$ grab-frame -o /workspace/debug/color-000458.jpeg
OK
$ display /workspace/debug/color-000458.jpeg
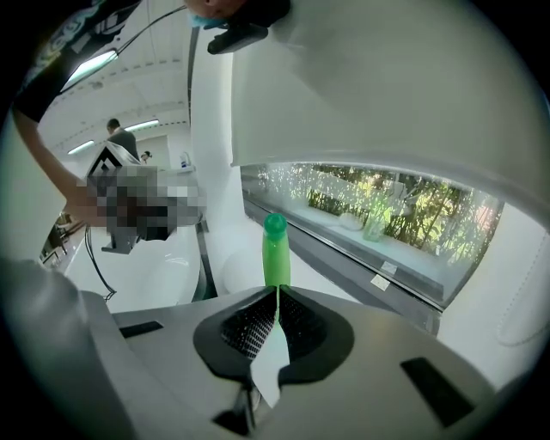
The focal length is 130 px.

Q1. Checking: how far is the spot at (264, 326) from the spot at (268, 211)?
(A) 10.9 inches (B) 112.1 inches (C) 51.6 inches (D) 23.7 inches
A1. D

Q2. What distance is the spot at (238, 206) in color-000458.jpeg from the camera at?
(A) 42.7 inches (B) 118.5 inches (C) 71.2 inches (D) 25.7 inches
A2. D

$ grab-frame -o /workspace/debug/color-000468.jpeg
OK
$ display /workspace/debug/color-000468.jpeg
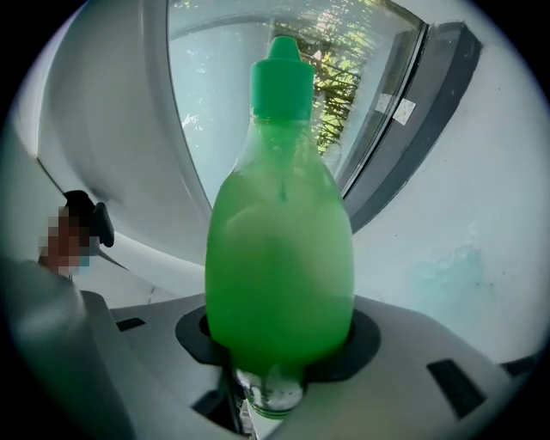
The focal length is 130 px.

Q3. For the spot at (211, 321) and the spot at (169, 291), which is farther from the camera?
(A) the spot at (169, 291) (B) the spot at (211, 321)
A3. A

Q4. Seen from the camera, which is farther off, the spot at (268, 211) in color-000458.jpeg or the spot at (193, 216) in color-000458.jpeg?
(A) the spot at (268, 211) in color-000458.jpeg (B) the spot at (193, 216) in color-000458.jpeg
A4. A

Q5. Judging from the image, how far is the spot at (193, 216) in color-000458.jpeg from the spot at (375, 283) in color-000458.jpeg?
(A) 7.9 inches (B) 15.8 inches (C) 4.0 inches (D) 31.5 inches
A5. B

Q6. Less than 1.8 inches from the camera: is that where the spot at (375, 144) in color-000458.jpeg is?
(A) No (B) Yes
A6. A

